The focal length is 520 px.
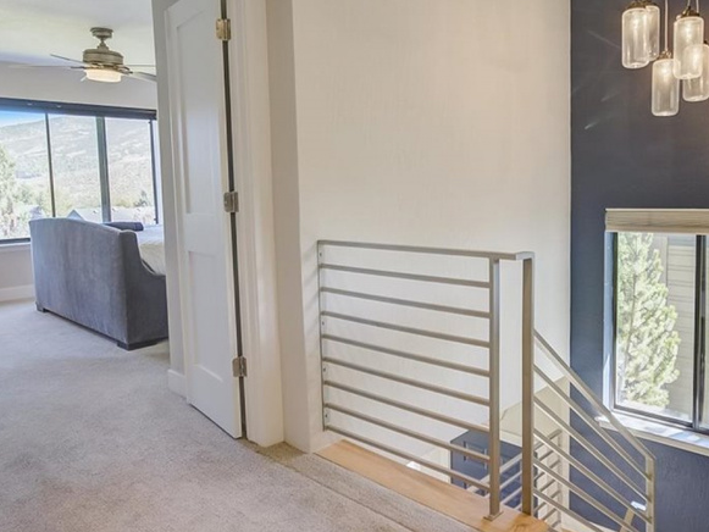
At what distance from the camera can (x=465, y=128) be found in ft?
9.29

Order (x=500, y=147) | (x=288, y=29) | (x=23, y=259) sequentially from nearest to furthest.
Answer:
(x=288, y=29), (x=500, y=147), (x=23, y=259)

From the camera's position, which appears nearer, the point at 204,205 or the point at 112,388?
the point at 204,205

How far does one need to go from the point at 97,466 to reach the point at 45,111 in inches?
199

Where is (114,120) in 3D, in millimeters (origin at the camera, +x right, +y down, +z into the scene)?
(-2824, -1780, 6606)

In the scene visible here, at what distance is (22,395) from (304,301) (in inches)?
78.4

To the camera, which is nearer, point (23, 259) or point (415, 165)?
point (415, 165)

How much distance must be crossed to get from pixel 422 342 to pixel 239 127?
1.37m

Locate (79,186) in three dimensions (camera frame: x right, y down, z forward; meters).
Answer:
(-3.12, -0.96, 6.50)

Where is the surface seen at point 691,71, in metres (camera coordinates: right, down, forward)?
(1.52, -0.88, 2.13)

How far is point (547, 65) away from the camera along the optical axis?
334 cm

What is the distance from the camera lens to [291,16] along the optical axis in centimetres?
207

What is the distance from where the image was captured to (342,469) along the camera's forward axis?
2213 mm

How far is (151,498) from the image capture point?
2.11 metres

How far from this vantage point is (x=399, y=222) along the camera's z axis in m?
2.56

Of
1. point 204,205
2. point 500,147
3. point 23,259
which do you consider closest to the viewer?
point 204,205

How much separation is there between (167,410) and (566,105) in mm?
3213

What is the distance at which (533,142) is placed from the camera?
3325 millimetres

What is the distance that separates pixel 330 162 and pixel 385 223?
43 centimetres

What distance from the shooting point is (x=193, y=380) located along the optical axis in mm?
2881

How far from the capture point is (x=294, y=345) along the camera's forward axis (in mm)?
2332

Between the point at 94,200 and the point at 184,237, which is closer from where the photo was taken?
the point at 184,237

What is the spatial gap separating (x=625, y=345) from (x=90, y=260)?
4072mm
